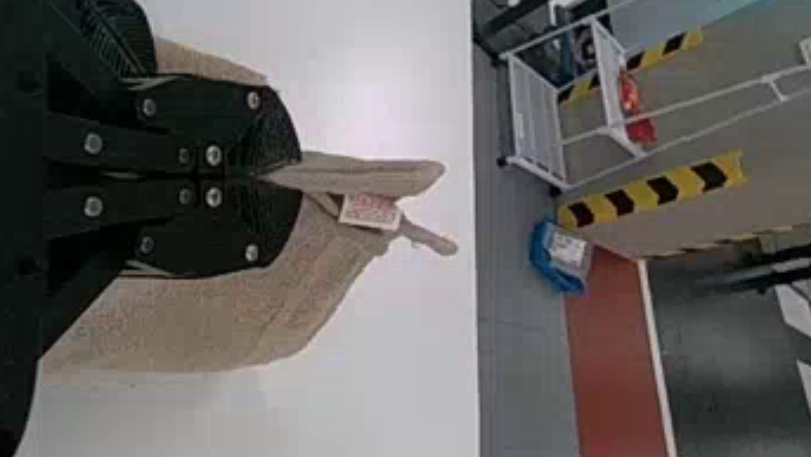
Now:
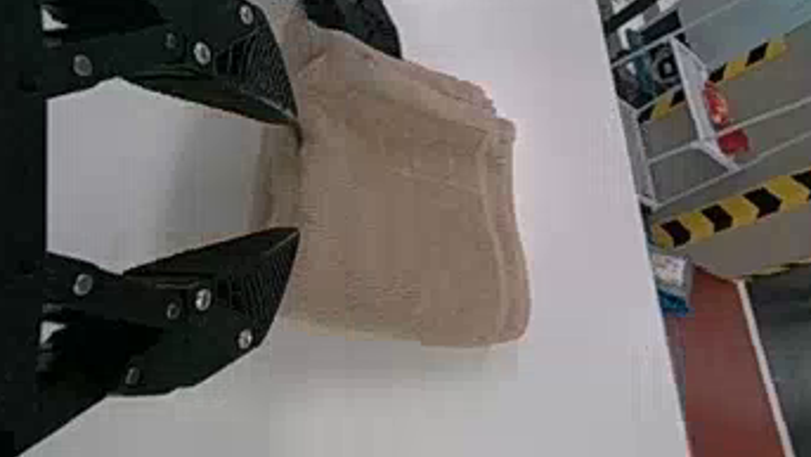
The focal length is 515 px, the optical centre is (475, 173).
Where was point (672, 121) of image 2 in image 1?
[588, 104]
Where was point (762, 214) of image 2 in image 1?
[661, 202]
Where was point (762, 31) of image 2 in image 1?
[678, 22]
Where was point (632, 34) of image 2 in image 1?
[559, 10]
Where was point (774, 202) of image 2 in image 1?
[672, 191]
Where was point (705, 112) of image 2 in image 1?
[617, 98]
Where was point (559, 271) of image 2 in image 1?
[346, 299]
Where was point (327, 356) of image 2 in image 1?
out of view
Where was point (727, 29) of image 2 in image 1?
[648, 15]
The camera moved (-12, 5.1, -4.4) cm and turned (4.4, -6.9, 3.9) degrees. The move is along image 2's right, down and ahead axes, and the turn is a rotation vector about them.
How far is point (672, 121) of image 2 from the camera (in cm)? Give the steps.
In image 1: (588, 104)
Lens distortion: small
With the camera's turn undone = (588, 104) rotated by (-4.4, 6.9, -3.9) degrees = (650, 132)
Shift in x = 650 - 672 = -22 px
Pixels from centre = 650 - 475 = 175 px
Depth = (focal length · move right - pixels from centre · move ahead) / shift = (515 · (-12) - 175 · (-4.4)) / (-22) = (-6180 - (-770)) / (-22) = -5410 / (-22) = 245.9 cm
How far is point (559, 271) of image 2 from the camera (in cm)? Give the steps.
In image 1: (346, 299)
Lens distortion: small
With the camera's turn undone = (346, 299) rotated by (-4.4, 6.9, -3.9) degrees = (418, 345)
Shift in x = 418 - 559 = -141 px
Pixels from centre = 418 - 475 = -57 px
Depth = (focal length · move right - pixels from centre · move ahead) / shift = (515 · (-12) - (-57) · (-4.4)) / (-141) = (-6180 - 250.8) / (-141) = -6430.8 / (-141) = 45.6 cm
